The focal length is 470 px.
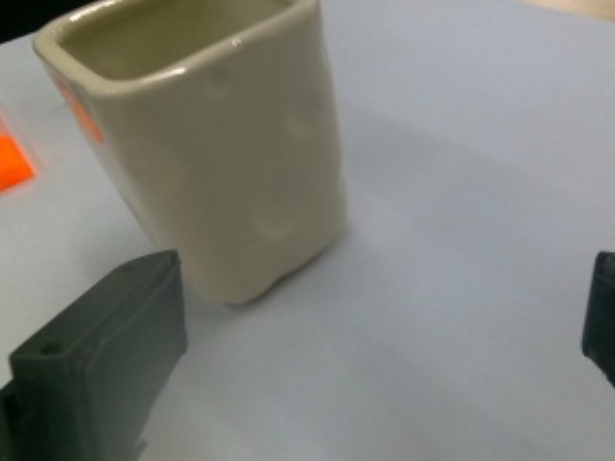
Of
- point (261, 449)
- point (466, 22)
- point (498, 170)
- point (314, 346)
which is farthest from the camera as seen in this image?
point (466, 22)

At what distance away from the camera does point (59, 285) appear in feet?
0.772

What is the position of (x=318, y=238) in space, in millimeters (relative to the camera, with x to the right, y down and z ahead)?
(5, 3, 205)

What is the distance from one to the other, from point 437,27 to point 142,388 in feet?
1.173

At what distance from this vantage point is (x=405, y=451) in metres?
0.154

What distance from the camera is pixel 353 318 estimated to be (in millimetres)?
193

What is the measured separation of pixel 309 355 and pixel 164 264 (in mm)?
107

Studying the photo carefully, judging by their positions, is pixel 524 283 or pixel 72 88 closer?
pixel 72 88

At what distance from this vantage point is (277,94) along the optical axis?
0.152 metres

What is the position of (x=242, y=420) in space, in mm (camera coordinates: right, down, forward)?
(-23, 69, 171)

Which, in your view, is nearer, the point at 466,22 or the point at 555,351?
the point at 555,351

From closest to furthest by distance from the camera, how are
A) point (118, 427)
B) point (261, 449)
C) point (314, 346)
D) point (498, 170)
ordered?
point (118, 427) → point (261, 449) → point (314, 346) → point (498, 170)

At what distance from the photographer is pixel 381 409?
0.165 meters

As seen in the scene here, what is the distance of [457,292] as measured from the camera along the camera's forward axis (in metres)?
0.193

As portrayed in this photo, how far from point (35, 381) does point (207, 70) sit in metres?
0.096

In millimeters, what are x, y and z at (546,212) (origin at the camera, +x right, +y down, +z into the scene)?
(112, -9, 214)

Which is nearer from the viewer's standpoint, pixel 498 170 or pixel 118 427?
pixel 118 427

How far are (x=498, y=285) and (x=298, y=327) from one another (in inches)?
3.34

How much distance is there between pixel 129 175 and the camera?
0.152 metres

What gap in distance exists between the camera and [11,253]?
0.259m

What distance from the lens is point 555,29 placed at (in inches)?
12.97

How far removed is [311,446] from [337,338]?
0.141ft
